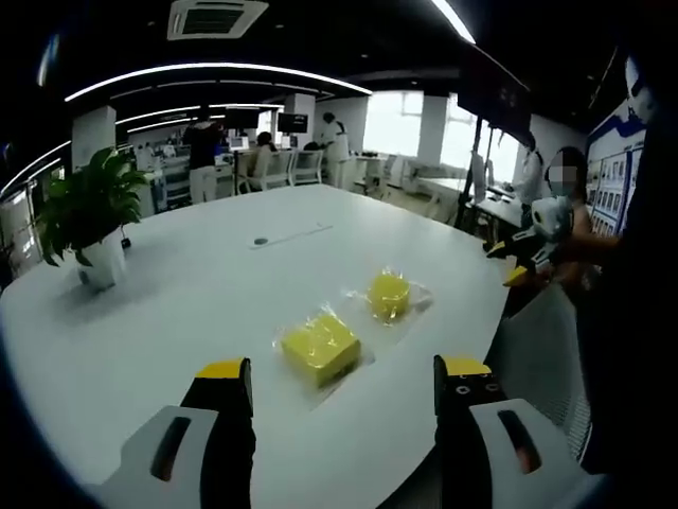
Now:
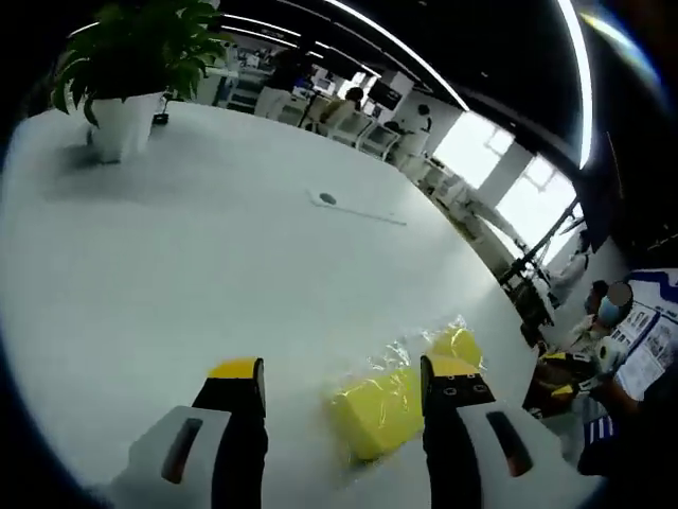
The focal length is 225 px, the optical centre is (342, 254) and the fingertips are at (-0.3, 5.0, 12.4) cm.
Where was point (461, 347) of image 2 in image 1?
[374, 289]
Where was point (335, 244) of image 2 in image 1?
[273, 267]
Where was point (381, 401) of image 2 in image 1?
[310, 340]
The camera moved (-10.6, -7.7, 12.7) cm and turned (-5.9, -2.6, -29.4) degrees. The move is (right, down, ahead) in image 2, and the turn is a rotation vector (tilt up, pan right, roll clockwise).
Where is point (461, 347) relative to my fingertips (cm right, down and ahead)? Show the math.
Same point in image 1: (374, 289)
Lens distortion: too large to triangulate
Estimated depth ~ 27.1 cm
Right of the camera ~ 17.1 cm
Down from the camera ~ 13.3 cm
Offset = (right, down, depth) - fingertips = (17.1, 13.3, 27.1) - (-0.3, 5.0, 12.4) = (17.4, 8.3, 14.7) cm
Between the fingers? no
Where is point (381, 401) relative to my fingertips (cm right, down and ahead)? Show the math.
Same point in image 1: (310, 340)
Lens distortion: too large to triangulate
Estimated depth ~ 16.4 cm
Right of the camera ~ 3.4 cm
Down from the camera ~ 12.8 cm
Offset = (right, down, depth) - fingertips = (3.4, 12.8, 16.4) - (-0.3, 5.0, 12.4) = (3.7, 7.8, 4.0) cm
Between the fingers? no
